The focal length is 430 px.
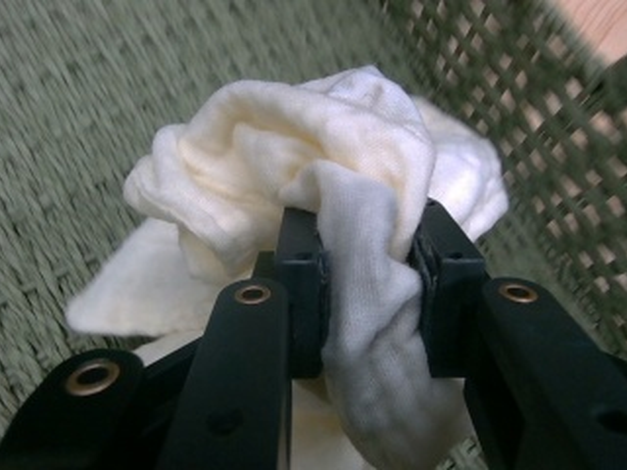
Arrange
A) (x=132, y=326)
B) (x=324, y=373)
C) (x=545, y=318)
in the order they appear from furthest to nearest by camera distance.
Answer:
(x=132, y=326)
(x=324, y=373)
(x=545, y=318)

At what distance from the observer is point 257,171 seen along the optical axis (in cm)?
10.3

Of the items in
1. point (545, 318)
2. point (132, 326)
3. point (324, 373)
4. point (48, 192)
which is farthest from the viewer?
point (48, 192)

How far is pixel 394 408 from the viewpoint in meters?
0.09

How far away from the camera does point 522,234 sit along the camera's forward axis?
17.7cm

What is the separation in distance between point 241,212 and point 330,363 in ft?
0.14

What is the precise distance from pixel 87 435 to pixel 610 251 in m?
0.16

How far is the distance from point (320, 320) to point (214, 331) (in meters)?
0.03

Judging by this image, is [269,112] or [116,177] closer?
[269,112]

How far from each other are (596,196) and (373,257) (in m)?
0.10

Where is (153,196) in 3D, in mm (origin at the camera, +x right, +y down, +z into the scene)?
(-39, -9, 106)

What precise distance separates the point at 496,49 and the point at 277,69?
0.287 feet

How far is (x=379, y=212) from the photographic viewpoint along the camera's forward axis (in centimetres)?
8.8

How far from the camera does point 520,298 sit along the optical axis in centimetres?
7.3

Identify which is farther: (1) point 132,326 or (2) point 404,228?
(1) point 132,326

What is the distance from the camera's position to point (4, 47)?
167 mm

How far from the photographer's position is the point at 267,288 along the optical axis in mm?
77

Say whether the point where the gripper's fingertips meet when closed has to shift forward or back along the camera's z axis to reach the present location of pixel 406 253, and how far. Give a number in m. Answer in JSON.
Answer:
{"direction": "back", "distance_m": 0.017}

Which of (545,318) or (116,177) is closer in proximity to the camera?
(545,318)

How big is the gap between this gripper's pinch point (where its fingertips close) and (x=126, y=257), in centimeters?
8.2

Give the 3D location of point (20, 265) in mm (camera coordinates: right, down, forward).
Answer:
(-100, 10, 148)

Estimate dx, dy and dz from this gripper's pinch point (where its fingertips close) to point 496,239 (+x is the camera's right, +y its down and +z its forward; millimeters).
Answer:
(63, 0, 64)

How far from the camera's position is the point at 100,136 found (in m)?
0.16

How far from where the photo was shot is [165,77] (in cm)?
17.4

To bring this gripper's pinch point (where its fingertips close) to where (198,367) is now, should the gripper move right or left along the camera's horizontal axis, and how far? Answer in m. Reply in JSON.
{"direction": "left", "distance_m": 0.030}

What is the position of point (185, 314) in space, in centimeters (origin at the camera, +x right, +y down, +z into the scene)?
(-4.1, 2.5, 13.7)
